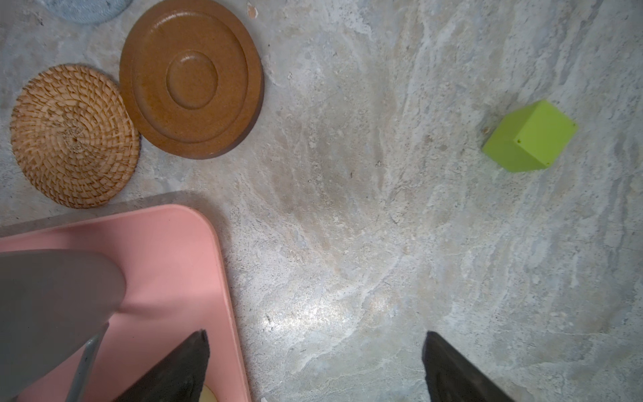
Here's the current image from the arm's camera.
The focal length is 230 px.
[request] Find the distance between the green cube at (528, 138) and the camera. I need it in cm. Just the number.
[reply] 14.5
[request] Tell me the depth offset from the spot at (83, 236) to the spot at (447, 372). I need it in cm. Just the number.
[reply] -11.4
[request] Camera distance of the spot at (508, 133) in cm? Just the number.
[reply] 15.5
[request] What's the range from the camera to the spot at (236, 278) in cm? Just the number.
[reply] 19.2
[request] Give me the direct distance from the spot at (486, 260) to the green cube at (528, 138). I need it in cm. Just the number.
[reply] 8.9
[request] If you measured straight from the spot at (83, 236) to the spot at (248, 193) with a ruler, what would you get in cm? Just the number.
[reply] 14.4
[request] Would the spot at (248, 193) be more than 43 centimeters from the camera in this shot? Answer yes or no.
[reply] no
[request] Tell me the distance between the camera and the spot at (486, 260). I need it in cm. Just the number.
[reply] 18.2
